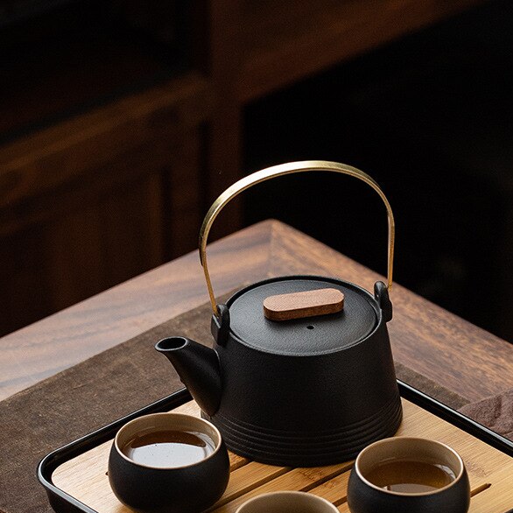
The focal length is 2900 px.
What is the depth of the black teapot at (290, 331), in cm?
173.6
